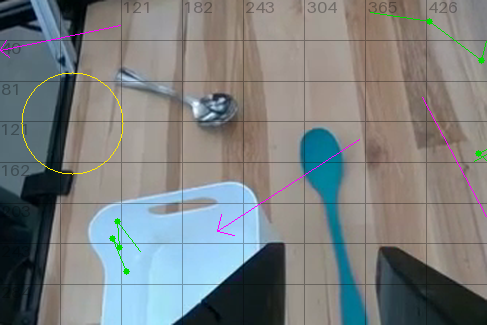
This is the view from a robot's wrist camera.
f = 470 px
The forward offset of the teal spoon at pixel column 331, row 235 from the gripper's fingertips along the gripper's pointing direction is 255 mm.
